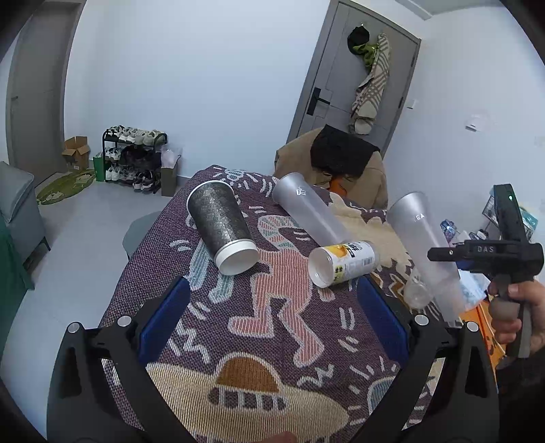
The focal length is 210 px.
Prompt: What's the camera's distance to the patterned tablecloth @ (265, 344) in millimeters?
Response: 218 mm

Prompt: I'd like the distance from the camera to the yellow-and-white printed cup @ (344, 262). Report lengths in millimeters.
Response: 294 mm

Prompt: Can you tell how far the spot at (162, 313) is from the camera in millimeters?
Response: 76 mm

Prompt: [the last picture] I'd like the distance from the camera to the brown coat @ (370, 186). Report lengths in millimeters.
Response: 872 mm

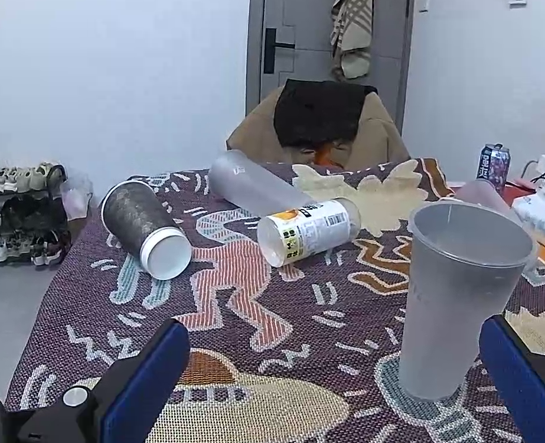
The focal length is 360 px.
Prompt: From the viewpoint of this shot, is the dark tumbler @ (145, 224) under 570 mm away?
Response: Yes

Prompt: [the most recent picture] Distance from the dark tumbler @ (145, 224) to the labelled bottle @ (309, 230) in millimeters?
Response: 197 mm

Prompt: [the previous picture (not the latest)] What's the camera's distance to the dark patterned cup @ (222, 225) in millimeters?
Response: 283 mm

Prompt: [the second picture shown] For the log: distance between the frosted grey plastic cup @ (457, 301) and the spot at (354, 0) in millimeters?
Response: 1755 mm

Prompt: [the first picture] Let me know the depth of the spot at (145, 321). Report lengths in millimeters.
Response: 66 mm

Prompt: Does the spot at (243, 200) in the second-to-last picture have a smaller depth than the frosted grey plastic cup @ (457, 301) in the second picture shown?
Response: No

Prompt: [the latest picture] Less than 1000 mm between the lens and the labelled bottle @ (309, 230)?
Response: Yes

